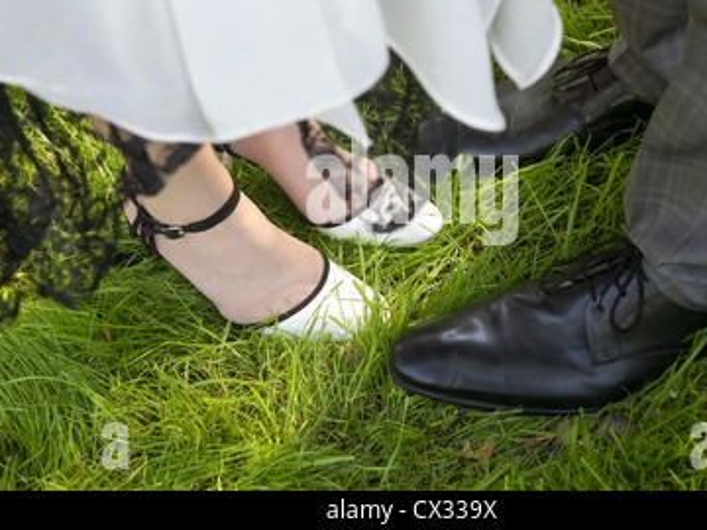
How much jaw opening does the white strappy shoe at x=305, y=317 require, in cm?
7.5 cm wide.

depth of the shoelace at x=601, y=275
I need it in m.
I'd say 0.887 m.

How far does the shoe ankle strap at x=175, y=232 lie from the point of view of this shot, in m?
That's 0.888 m.

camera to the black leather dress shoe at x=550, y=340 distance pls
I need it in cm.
Roughly 88.8 cm from the viewpoint.

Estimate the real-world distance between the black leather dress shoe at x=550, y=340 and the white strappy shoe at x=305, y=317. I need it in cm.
Estimated: 18.7 cm.

